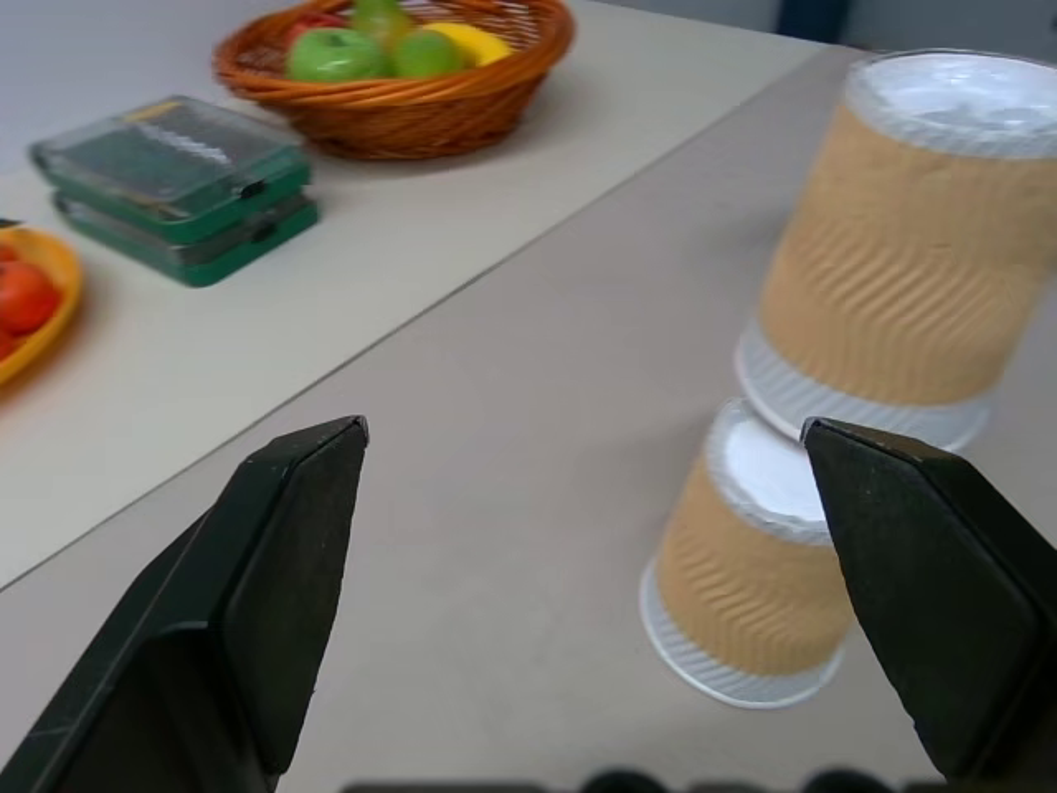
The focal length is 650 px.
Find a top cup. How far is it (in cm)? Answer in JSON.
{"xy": [904, 273], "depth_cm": 13.6}
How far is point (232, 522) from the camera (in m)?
0.07
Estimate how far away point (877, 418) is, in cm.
15.7
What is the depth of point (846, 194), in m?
0.14
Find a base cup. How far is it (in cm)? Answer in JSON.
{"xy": [750, 564], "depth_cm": 17.1}
